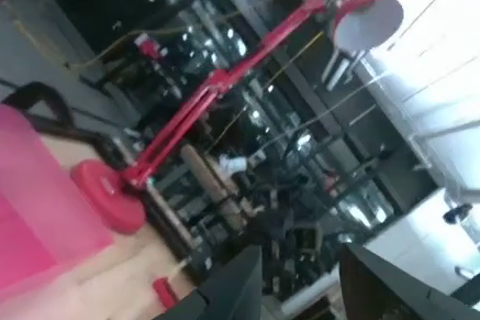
Could you estimate how far the translucent pink plastic tray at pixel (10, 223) is from the camera in cm? Reply in plain English.
Close to 37.8 centimetres.
Does the translucent pink plastic tray lie left or right of the jaws? Reply in plain English.
That's left.
